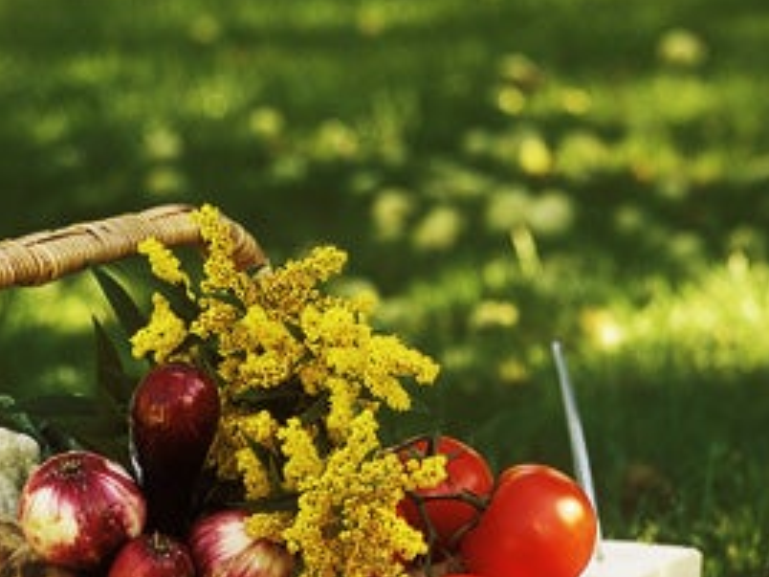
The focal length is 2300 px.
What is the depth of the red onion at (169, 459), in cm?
217.6
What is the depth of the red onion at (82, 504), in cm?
209.4
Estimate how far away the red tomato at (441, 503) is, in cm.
234.6
